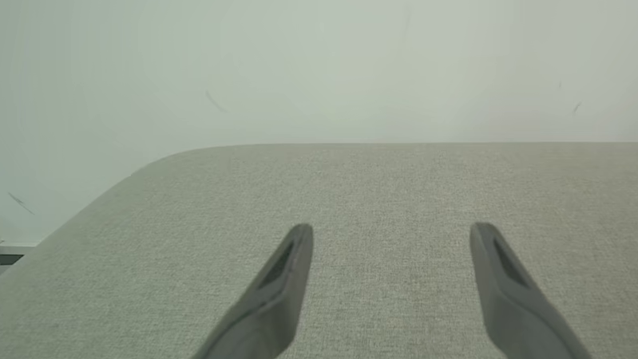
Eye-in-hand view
Q: The point at 170,146 — depth, in inches?
A: 28.9
Q: What is the Euclidean distance between the point at 391,289 and the point at 425,326, in inches?
A: 1.4
Q: Give me the depth of the point at 391,289. In inches, please.
A: 9.4
Q: I'd like the distance from the camera to the point at 256,301. In inches, please.
A: 3.2
Q: How far is the point at 170,146 to the point at 221,58, in inches?
A: 7.4
Q: Need depth of the point at 425,326 from the camera. In inches, please.
A: 8.3
Q: between the point at 319,79 and the point at 440,333 which is further from camera
A: point at 319,79
